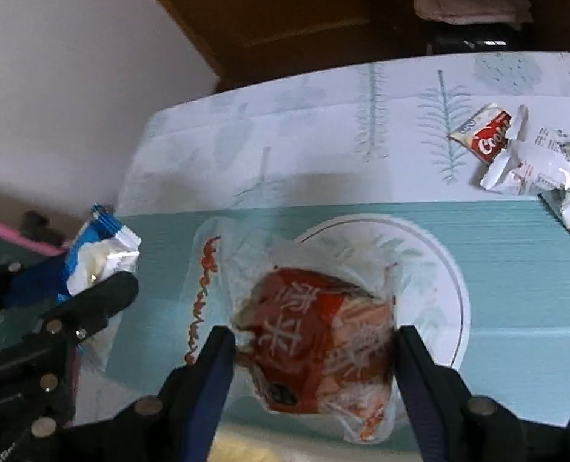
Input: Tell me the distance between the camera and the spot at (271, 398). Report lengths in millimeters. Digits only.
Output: 107
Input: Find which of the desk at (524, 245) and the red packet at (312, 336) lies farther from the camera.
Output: desk
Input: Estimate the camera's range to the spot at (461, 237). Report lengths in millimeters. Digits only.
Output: 307
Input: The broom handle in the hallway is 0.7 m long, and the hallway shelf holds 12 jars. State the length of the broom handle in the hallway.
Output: The broom handle in the hallway is 0.7 m long.
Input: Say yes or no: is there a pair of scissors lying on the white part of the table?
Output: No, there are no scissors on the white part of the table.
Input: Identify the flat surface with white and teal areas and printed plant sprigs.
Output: A patterned tabletop or tablecloth
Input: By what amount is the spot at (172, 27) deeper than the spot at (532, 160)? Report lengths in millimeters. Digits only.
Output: 1015
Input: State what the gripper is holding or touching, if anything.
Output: The gripper is holding a clear plastic packet with reddish-brown contents between its black fingers.
